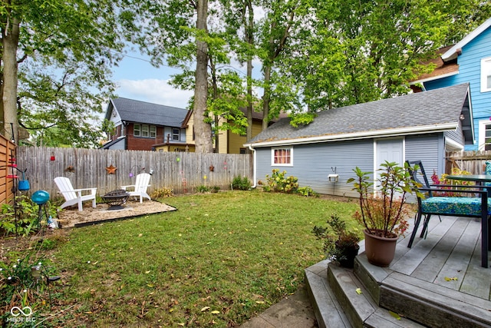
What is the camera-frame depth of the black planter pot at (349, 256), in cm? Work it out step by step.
Edges: (349, 245), (349, 268)
Physical size across the line of sight ≈ 23.7 cm
Size in pixels = 268 - 245 = 23 px
Focal length ≈ 210 px
Depth = focal length * physical size / size in pixels = 210 * 23.7 / 23 = 216.4 cm
